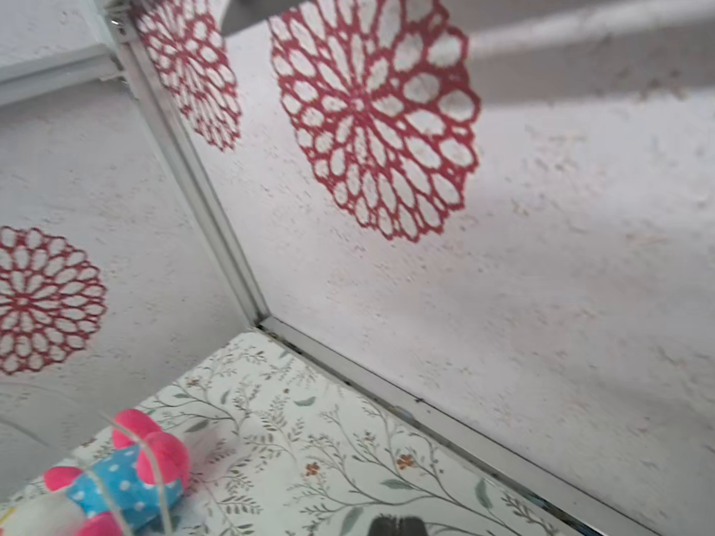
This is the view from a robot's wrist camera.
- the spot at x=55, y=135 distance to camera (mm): 554
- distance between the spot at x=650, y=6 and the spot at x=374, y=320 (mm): 345
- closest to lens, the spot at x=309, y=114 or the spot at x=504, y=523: spot at x=504, y=523
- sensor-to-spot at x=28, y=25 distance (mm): 529
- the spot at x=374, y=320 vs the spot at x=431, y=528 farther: spot at x=374, y=320
